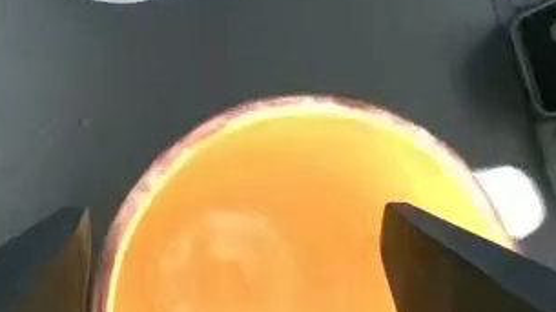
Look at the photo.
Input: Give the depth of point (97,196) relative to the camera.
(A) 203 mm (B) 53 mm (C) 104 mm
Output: A
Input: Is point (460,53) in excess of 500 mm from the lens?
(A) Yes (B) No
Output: B
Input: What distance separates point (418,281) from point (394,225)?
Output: 11 mm.
